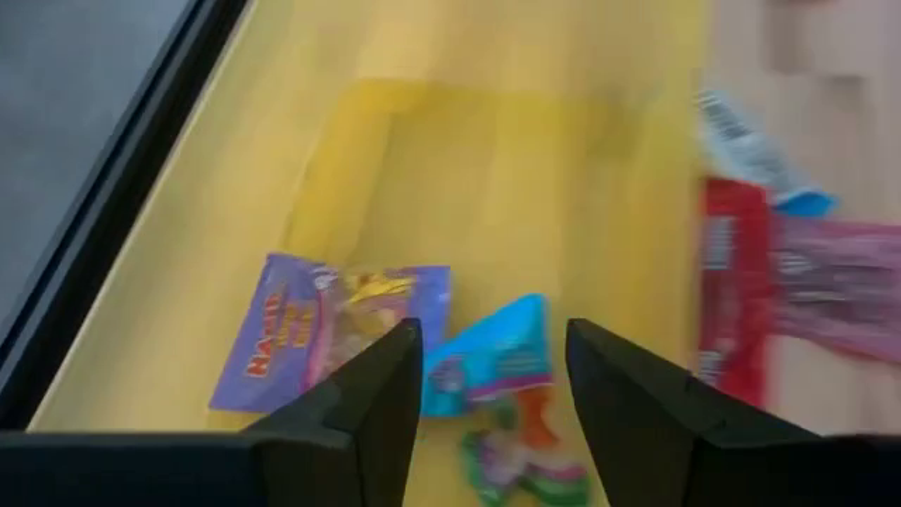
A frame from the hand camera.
[INFO] camera-to-purple packet near (331, 331) distance (m): 0.190
[INFO] camera-to-yellow bin near (508, 168) distance (m): 0.227
[INFO] Image vertical correction to aim the jaws at the yellow bin near (508, 168): up
[INFO] side shift to align with the yellow bin near (508, 168) (m): 0.016 to the right
[INFO] the purple packet near (331, 331) left-right offset from the jaws (m): 0.061 to the left
